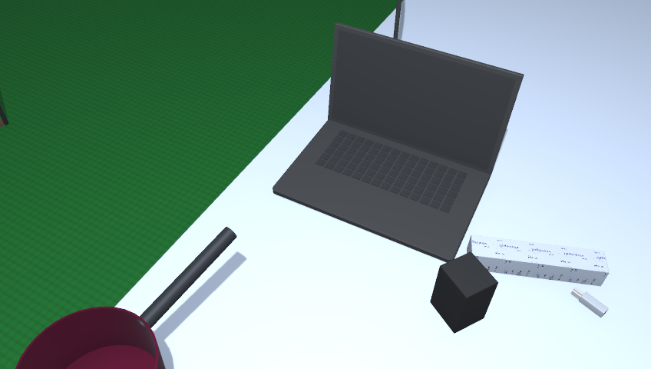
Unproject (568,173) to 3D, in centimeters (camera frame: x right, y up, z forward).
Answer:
(46.4, 2.1, 107.8)

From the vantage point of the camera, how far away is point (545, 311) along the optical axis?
86.1cm

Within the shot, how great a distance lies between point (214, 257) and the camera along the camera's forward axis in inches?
30.92

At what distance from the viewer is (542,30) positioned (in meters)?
1.45

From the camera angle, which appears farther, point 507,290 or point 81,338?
point 507,290

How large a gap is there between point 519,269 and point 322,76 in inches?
76.23

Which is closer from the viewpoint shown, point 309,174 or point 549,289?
point 549,289

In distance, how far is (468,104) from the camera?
3.252 feet

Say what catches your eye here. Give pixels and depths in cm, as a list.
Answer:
- plug (590,302): 85.8 cm
- laptop (404,141): 110.1 cm

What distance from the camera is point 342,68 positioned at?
1.07m

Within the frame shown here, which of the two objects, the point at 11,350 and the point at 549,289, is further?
the point at 11,350

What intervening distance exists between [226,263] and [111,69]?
82.40 inches

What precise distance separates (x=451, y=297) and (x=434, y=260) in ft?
0.42

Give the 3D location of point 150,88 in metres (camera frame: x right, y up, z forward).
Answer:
(-0.807, 0.443, 2.600)

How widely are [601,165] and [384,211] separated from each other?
454mm

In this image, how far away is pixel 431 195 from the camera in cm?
101.1

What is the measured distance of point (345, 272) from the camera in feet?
2.97

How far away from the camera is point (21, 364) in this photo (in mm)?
689
